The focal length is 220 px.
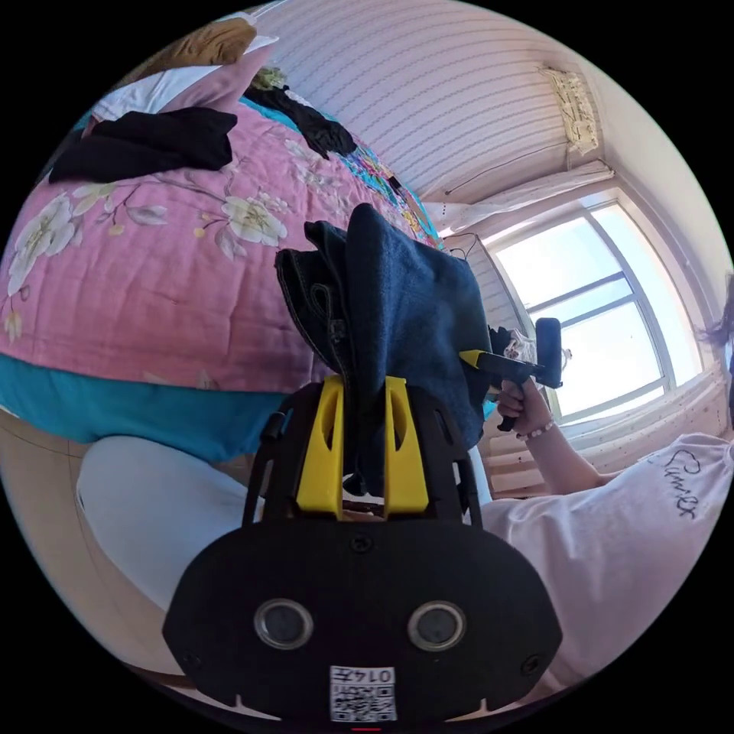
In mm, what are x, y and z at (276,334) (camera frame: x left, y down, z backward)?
(108, -45, -228)

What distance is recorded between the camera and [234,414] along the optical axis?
188 millimetres

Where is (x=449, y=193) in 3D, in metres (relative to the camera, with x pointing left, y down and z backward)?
(-0.806, -1.852, -1.653)

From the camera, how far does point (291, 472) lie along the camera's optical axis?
0.067 m

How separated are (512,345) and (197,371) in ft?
3.136

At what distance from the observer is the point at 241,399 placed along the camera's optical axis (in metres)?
0.193

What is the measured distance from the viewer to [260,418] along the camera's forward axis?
0.686 feet

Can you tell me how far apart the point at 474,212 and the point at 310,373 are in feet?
8.010

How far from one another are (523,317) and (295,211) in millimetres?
2117

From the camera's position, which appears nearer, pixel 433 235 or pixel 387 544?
pixel 387 544

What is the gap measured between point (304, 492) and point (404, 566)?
0.126 feet

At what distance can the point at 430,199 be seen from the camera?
1738 mm

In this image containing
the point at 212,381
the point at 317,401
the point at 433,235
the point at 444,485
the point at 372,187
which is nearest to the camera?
the point at 444,485

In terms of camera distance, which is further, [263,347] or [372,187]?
[372,187]

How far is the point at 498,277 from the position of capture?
1.742 m

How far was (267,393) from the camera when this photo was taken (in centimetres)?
21.5

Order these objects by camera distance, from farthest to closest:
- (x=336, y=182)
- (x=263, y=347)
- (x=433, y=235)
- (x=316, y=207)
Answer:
1. (x=433, y=235)
2. (x=336, y=182)
3. (x=316, y=207)
4. (x=263, y=347)

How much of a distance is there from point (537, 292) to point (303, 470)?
7.928ft

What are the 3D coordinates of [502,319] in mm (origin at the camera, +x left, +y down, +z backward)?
(-1199, -505, -1715)

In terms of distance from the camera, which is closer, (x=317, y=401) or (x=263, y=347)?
(x=317, y=401)

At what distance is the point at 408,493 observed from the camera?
6.4cm

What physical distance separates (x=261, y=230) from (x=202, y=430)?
0.264m

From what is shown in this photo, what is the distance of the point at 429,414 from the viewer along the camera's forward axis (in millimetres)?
94
